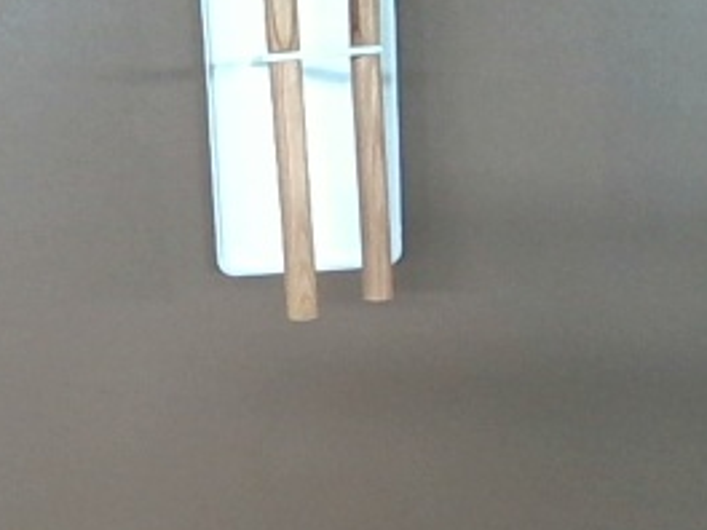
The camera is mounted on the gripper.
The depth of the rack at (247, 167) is 23 inches.
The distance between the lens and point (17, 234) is 23 inches.
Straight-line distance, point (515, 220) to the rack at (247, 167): 6 inches.
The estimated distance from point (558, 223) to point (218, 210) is 8 inches.
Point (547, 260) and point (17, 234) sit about 12 inches from each other.
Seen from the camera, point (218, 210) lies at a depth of 23 inches.
